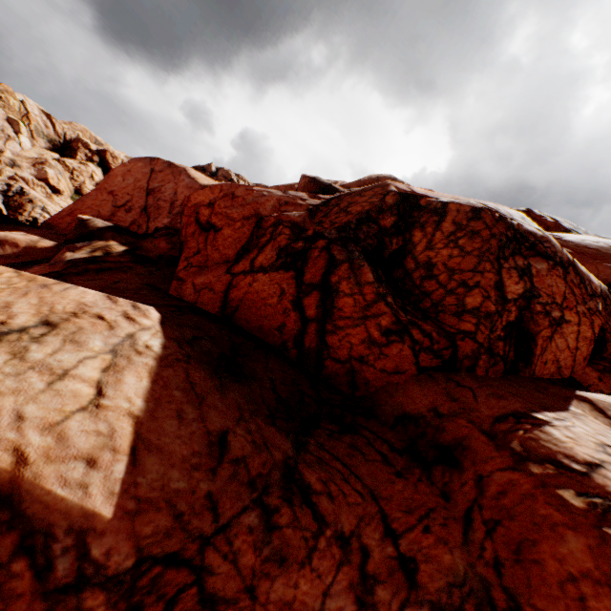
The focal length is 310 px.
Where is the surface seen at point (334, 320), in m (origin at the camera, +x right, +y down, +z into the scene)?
(0.96, 0.49, 10.10)

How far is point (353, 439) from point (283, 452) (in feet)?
7.16

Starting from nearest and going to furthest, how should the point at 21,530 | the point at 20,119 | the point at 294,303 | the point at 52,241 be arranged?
the point at 21,530, the point at 294,303, the point at 52,241, the point at 20,119

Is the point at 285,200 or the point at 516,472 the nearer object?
the point at 516,472

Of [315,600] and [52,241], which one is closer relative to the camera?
[315,600]

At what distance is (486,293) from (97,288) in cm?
1315

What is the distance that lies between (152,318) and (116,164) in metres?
64.0

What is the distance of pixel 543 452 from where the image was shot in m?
6.70

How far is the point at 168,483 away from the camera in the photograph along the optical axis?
4633mm

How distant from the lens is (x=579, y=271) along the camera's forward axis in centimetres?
1122

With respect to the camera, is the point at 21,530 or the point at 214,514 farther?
the point at 214,514

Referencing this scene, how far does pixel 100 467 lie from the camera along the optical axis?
430 cm

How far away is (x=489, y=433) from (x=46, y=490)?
844 centimetres

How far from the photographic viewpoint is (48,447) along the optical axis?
4.12 m

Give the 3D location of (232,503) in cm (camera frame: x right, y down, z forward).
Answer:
(-125, 340, 524)

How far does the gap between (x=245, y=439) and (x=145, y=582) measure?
2.30 metres

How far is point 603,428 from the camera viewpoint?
8.10 meters

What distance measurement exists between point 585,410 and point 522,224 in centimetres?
616

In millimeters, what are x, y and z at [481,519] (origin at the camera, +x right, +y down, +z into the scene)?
(3707, 4511, 6430)

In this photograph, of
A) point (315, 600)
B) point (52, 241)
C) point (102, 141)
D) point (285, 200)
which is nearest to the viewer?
point (315, 600)

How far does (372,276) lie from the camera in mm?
10039

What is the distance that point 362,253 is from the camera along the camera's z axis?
10.3 metres

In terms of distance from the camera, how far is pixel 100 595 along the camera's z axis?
148 inches
